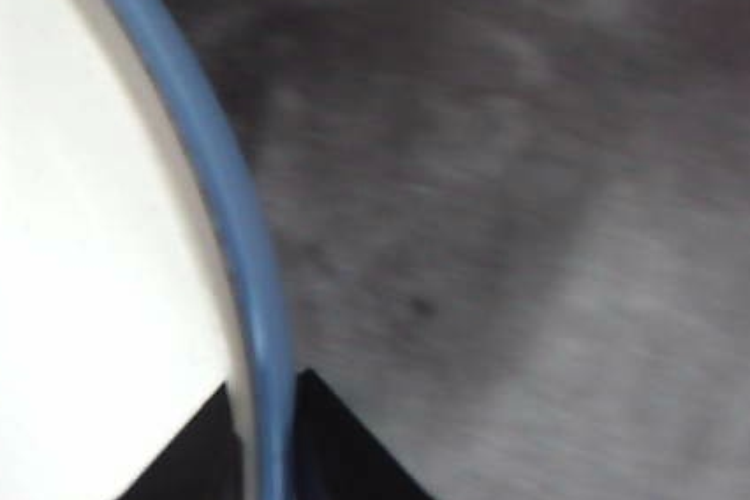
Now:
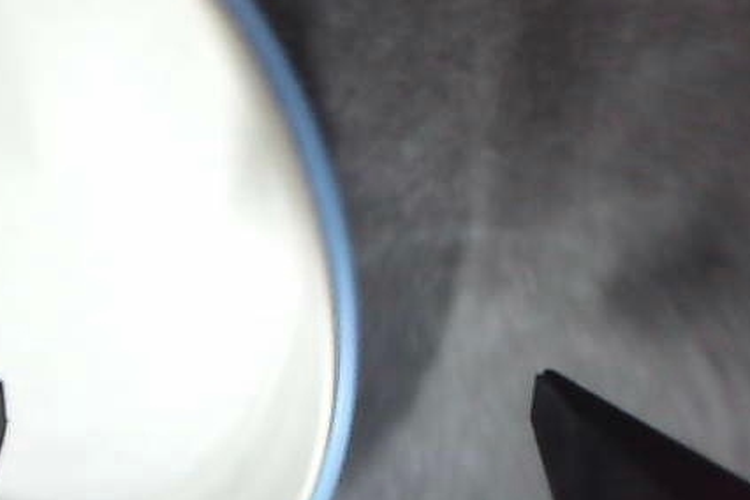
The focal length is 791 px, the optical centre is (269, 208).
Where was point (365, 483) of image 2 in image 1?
hidden
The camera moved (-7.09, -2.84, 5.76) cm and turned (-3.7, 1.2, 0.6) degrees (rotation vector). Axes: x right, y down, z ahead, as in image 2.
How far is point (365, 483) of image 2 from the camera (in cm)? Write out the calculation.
Same point in image 1: hidden, so can't triangulate
Depth by eye ~ 16.9 cm
